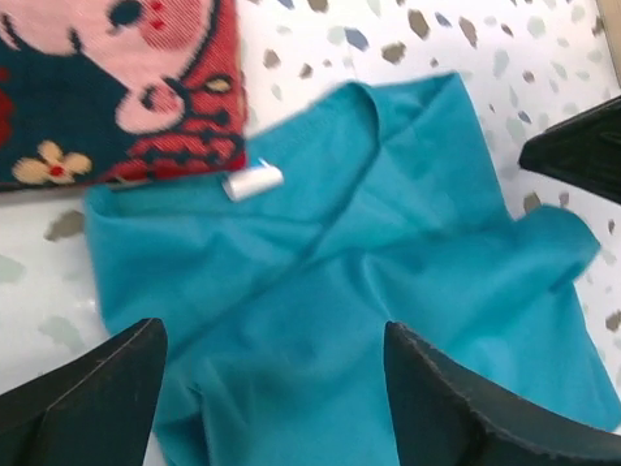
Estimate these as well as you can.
### Estimate depth: the point at column 207, row 307.
In this image, the depth of the point at column 207, row 307 is roughly 220 mm.

### If you measured from the camera, would the point at column 603, row 411 or the point at column 173, row 241 be closer?
Of the two, the point at column 603, row 411 and the point at column 173, row 241, the one nearest the camera is the point at column 173, row 241.

### What is the distance between the camera and the point at column 154, row 303?
From the viewpoint of this photo, the point at column 154, row 303 is 211 mm away.

### What's the camera depth reading for the point at column 409, row 293?
The point at column 409, row 293 is at a depth of 232 mm.

